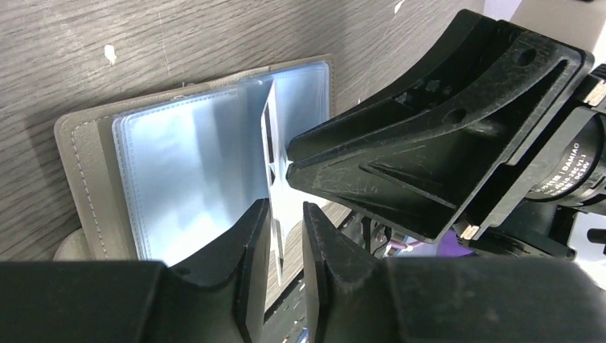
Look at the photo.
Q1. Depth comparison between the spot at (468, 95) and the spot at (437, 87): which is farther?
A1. spot at (437, 87)

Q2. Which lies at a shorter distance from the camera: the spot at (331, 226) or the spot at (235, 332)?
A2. spot at (235, 332)

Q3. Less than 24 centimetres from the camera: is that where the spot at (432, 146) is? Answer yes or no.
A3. yes

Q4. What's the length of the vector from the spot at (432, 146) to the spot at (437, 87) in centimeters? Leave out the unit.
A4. 3.8

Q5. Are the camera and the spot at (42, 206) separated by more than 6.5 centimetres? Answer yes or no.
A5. yes

